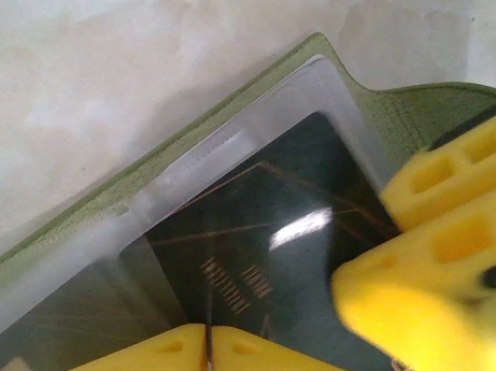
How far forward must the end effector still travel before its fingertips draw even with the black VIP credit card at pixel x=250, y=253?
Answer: around 1.6 cm
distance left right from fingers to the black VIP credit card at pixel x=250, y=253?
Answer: right: 1.0 cm
